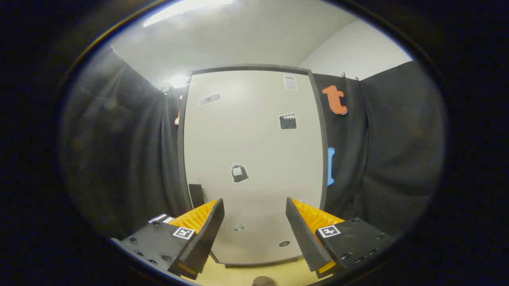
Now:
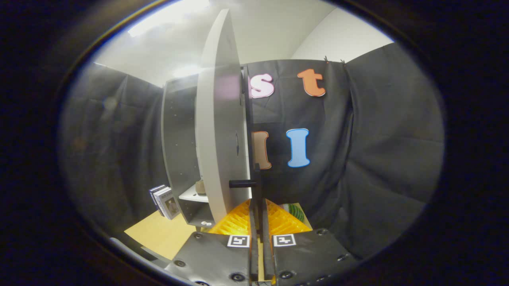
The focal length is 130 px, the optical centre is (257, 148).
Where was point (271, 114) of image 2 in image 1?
hidden
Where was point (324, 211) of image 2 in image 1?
hidden
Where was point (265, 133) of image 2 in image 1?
hidden
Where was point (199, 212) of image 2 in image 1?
hidden
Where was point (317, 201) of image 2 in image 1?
hidden
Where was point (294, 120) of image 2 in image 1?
hidden
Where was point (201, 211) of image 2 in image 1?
hidden
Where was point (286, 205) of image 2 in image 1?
hidden
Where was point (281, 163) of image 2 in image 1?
hidden
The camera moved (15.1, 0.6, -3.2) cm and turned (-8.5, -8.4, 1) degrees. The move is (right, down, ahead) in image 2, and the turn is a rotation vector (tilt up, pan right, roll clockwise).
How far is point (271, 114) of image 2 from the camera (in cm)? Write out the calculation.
In image 1: hidden, so can't triangulate
Estimated depth ≈ 94.3 cm
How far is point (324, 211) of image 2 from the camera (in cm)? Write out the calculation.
In image 1: hidden, so can't triangulate
Estimated depth ≈ 98.5 cm
